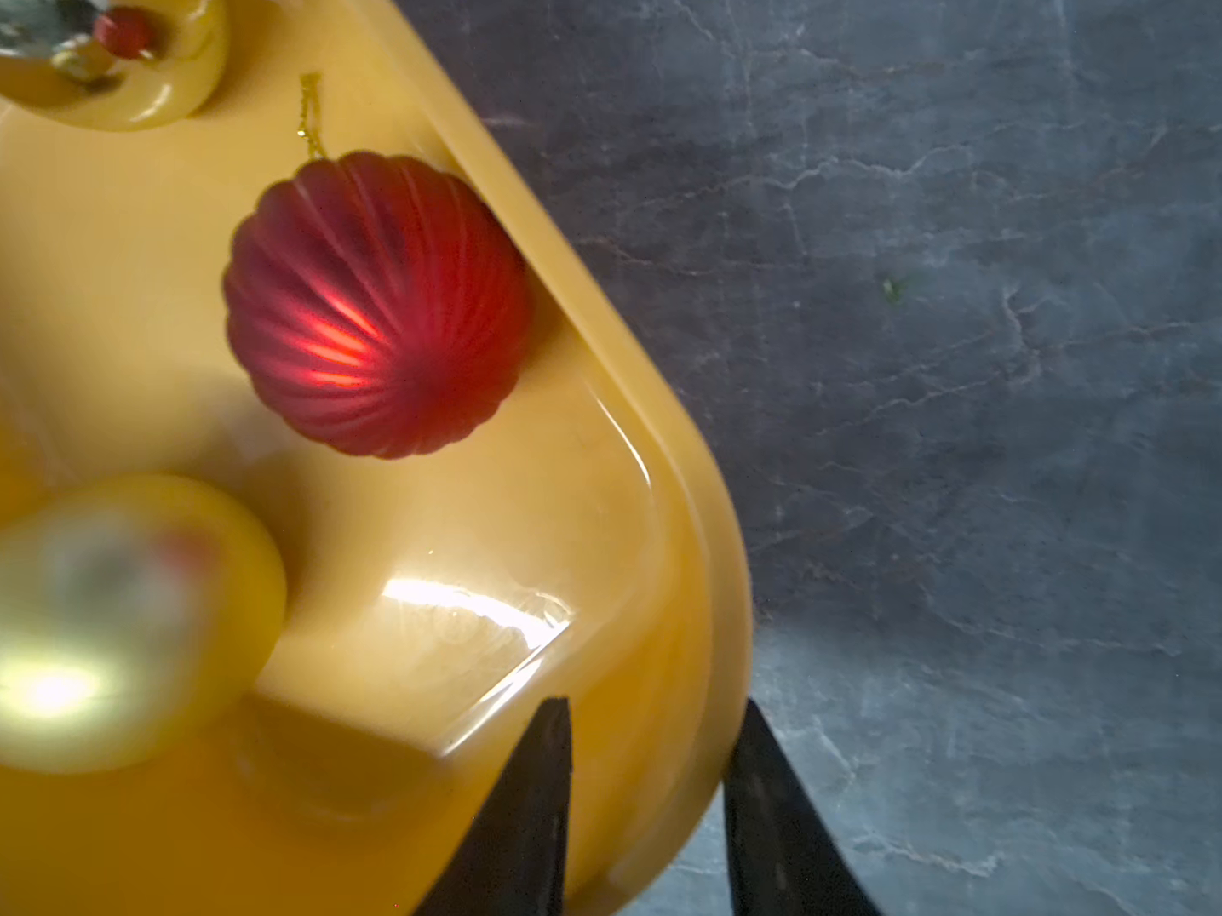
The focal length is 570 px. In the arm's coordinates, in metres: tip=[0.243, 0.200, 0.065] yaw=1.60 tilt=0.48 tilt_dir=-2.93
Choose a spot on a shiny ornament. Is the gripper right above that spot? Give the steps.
Shiny ornament: pixel (111, 614)
Where the gripper would land: (645, 737)
Error right in the image ~ -0.110 m
Error up in the image ~ 0.011 m
Image right, in the arm's axes = (cos(yaw), sin(yaw)) = (cos(1.60), sin(1.60)) = (-0.029, 1.000)
Image up, in the arm's axes = (-sin(yaw), cos(yaw)) = (-1.000, -0.029)
Move = error right * image right + error up * image up = -0.110 * (-0.029, 1.000) + 0.011 * (-1.000, -0.029) = (-0.008, -0.110) m
Target = tip + move = (0.243, 0.200) + (-0.008, -0.110) = (0.235, 0.090) m
Distance to move = sqrt((-0.008)**2 + (-0.110)**2) = 0.110 m
Lined up (within 0.02 m)? 0.110 >= 0.02, so no
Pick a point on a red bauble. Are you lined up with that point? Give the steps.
Red bauble: pixel (378, 281)
Where the gripper would land: (645, 737)
Error right in the image ~ -0.050 m
Error up in the image ~ 0.072 m
Image right, in the arm's axes = (cos(yaw), sin(yaw)) = (cos(1.60), sin(1.60)) = (-0.029, 1.000)
Image up, in the arm's axes = (-sin(yaw), cos(yaw)) = (-1.000, -0.029)
Move = error right * image right + error up * image up = -0.050 * (-0.029, 1.000) + 0.072 * (-1.000, -0.029) = (-0.071, -0.052) m
Target = tip + move = (0.243, 0.200) + (-0.071, -0.052) = (0.172, 0.148) m
Distance to move = sqrt((-0.071)**2 + (-0.052)**2) = 0.088 m
Lined up (within 0.02 m)? 0.088 >= 0.02, so no
